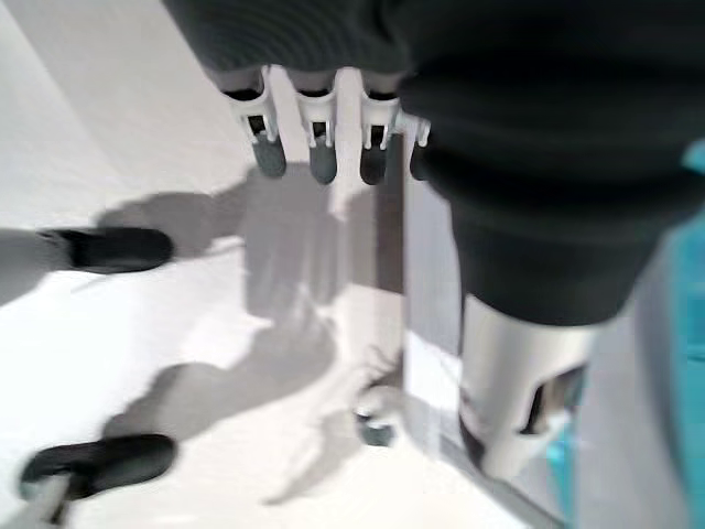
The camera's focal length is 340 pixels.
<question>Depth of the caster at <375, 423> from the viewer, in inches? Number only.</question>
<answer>22.1</answer>
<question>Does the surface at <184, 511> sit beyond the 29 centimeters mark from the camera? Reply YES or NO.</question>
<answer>YES</answer>
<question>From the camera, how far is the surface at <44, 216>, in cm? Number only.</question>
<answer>48.5</answer>
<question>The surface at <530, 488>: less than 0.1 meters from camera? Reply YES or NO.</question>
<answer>NO</answer>
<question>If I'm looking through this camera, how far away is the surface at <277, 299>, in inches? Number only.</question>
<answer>23.6</answer>
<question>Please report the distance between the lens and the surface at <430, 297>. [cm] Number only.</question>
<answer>47.2</answer>
